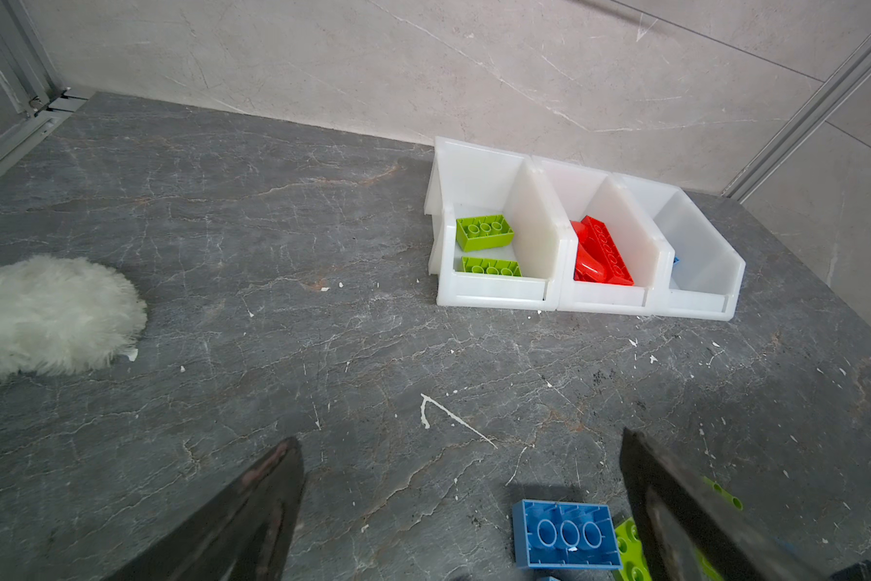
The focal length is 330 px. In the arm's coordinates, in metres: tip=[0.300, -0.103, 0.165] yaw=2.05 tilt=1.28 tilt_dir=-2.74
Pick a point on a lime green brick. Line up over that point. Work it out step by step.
Lime green brick: pixel (482, 233)
Going straight down, the gripper lands at: (401, 553)
Offset right in the image ≈ 0.050 m
Offset up in the image ≈ 0.266 m
Image right, in the arm's axes = (cos(yaw), sin(yaw)) = (cos(2.05), sin(2.05)) = (-0.461, 0.887)
Image up, in the arm's axes = (-sin(yaw), cos(yaw)) = (-0.887, -0.461)
Move = offset right × image right + offset up × image up = 0.050 × (-0.461, 0.887) + 0.266 × (-0.887, -0.461) = (-0.259, -0.078) m
New position = tip + move = (0.300, -0.103) + (-0.259, -0.078) = (0.041, -0.181) m
Length of the move = √((-0.259)² + (-0.078)²) = 0.270 m
Lined up before the move (within 0.02 m)? 0.270 ≥ 0.02, so no
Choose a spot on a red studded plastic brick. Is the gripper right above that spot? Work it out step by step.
Red studded plastic brick: pixel (599, 245)
Going straight down, the gripper lands at: (401, 553)
Offset right in the image ≈ 0.186 m
Offset up in the image ≈ 0.263 m
Image right, in the arm's axes = (cos(yaw), sin(yaw)) = (cos(2.05), sin(2.05)) = (-0.461, 0.887)
Image up, in the arm's axes = (-sin(yaw), cos(yaw)) = (-0.887, -0.461)
Move = offset right × image right + offset up × image up = 0.186 × (-0.461, 0.887) + 0.263 × (-0.887, -0.461) = (-0.319, 0.044) m
New position = tip + move = (0.300, -0.103) + (-0.319, 0.044) = (-0.019, -0.059) m
Length of the move = √((-0.319)² + 0.044²) = 0.322 m
Lined up (within 0.02 m)? 0.322 ≥ 0.02, so no
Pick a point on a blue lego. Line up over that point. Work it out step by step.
Blue lego: pixel (563, 533)
Going straight down, the gripper lands at: (401, 553)
Offset right in the image ≈ 0.104 m
Offset up in the image ≈ 0.011 m
Image right, in the arm's axes = (cos(yaw), sin(yaw)) = (cos(2.05), sin(2.05)) = (-0.461, 0.887)
Image up, in the arm's axes = (-sin(yaw), cos(yaw)) = (-0.887, -0.461)
Move = offset right × image right + offset up × image up = 0.104 × (-0.461, 0.887) + 0.011 × (-0.887, -0.461) = (-0.058, 0.087) m
New position = tip + move = (0.300, -0.103) + (-0.058, 0.087) = (0.242, -0.016) m
Length of the move = √((-0.058)² + 0.087²) = 0.105 m
Lined up before the move (within 0.02 m)? 0.105 ≥ 0.02, so no
